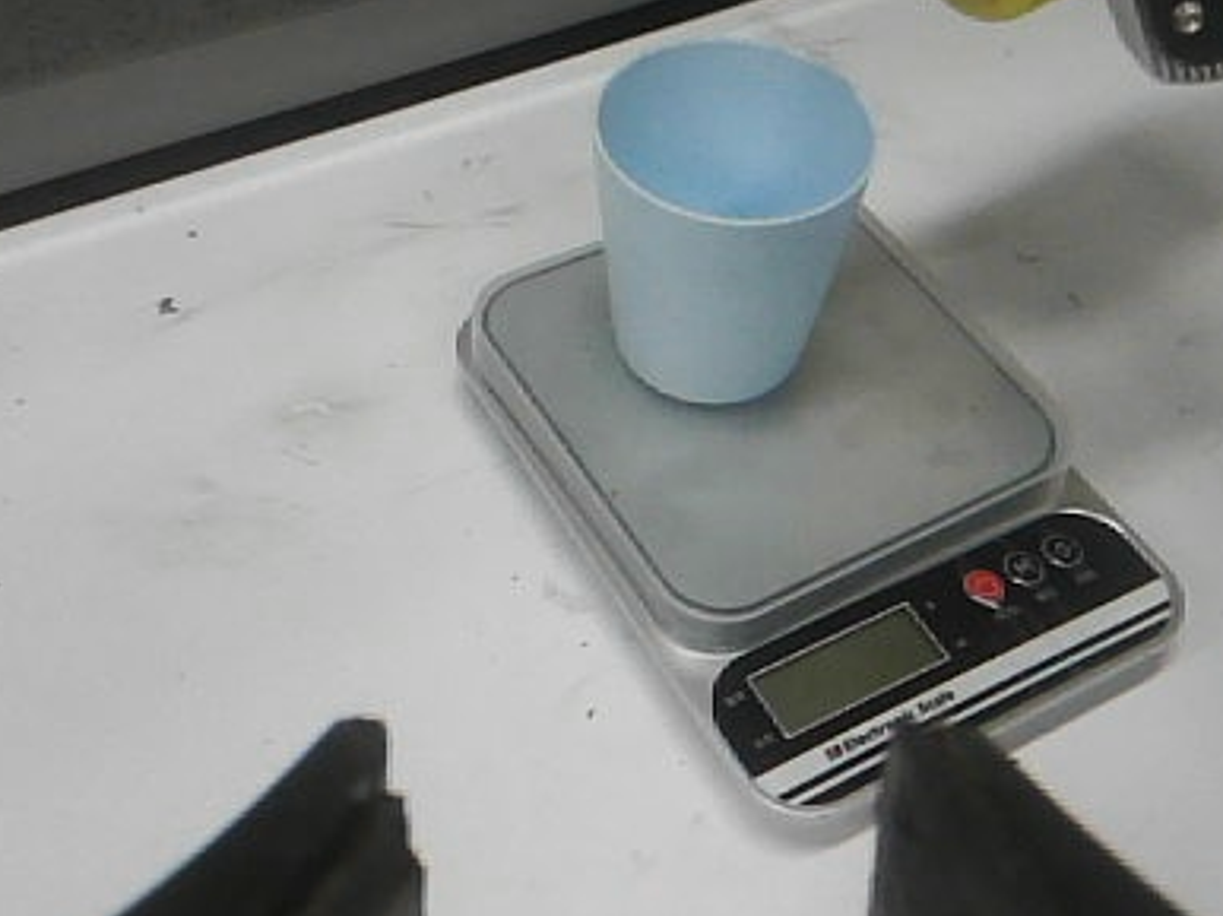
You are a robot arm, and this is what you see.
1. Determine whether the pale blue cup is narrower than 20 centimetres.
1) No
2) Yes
2
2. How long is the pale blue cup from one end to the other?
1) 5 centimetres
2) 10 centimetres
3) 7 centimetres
2
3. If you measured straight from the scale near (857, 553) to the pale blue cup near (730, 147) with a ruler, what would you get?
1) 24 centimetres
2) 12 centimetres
2
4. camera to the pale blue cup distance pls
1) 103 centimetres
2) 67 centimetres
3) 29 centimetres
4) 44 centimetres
4
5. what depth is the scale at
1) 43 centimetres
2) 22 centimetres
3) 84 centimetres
1
